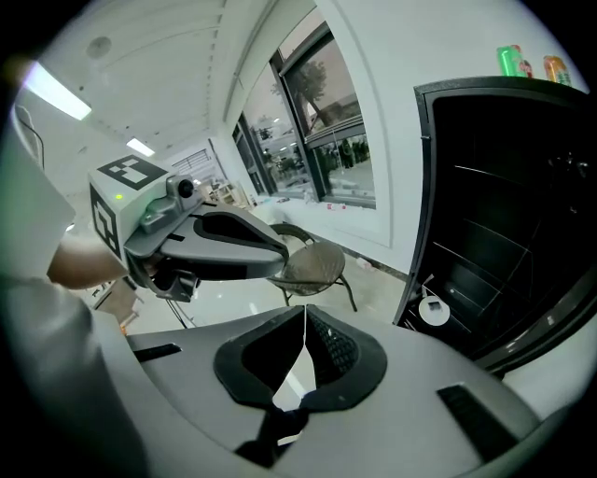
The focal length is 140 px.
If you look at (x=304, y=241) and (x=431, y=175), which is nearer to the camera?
(x=431, y=175)

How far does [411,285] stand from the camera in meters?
0.415

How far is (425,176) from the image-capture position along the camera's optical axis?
0.244 meters

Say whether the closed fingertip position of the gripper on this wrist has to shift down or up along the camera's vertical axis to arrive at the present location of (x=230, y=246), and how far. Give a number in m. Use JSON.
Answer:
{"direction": "up", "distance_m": 0.044}

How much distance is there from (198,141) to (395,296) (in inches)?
177.00

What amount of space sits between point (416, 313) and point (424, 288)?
0.645 ft

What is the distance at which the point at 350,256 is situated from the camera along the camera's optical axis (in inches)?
50.43

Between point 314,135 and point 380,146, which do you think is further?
point 314,135

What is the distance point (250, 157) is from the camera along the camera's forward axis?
7.986ft

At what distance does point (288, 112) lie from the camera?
1.100 metres

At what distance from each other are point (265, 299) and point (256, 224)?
1196mm

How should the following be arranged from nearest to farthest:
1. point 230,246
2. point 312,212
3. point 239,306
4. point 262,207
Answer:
point 230,246 < point 239,306 < point 312,212 < point 262,207

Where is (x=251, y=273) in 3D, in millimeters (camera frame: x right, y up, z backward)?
(-45, -31, -110)

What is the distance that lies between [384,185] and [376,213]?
1.368 ft

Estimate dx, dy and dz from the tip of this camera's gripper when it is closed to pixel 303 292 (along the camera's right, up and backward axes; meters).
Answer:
(-0.006, -0.222, -0.551)

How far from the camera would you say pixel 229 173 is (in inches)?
129.90

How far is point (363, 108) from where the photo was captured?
0.504 meters

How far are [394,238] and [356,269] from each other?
1.452ft

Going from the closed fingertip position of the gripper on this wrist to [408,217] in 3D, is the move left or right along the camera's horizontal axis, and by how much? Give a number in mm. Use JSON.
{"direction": "right", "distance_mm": 547}

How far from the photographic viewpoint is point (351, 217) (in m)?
1.145

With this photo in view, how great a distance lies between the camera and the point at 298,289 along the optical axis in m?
0.652

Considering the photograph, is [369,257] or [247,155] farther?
[247,155]

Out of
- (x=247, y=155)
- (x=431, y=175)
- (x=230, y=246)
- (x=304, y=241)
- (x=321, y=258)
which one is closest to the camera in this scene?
(x=230, y=246)

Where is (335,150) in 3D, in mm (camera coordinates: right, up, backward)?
(264, 774, -1166)

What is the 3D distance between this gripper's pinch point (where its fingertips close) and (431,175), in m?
0.352

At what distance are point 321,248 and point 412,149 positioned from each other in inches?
28.19

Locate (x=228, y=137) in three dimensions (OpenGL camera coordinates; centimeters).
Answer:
(-164.4, 206.3, -240.7)
